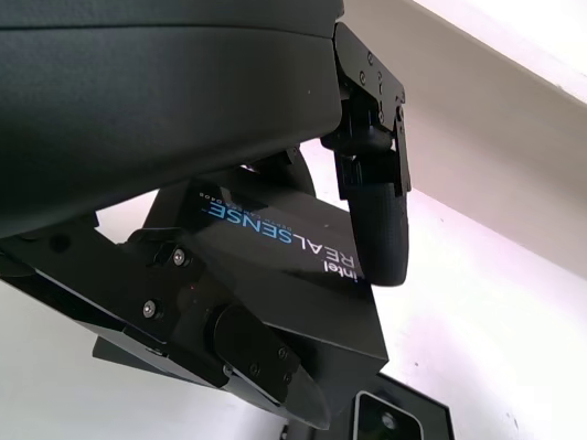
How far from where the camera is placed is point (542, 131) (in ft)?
1.495

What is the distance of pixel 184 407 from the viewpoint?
0.203m

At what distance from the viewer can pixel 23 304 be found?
0.205 metres

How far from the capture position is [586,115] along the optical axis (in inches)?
17.11

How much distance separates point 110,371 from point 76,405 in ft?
0.069

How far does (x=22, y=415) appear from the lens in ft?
0.557

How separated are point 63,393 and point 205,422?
0.207 feet

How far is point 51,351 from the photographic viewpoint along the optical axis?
19.4 cm

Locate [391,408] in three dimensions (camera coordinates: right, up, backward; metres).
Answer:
(0.046, -0.089, -0.201)

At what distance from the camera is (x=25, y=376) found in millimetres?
181

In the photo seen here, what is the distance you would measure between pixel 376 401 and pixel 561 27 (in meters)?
0.403

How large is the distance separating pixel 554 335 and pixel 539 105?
0.241 metres

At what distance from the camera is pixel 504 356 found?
37.0cm

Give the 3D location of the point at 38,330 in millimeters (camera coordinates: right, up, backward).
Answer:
(-117, -50, -199)

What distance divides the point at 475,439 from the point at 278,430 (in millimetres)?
149

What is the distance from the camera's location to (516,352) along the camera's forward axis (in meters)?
0.385

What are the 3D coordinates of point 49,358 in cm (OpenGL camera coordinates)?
(-10.7, -6.1, -19.1)

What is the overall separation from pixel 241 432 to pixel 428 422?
9.0 centimetres
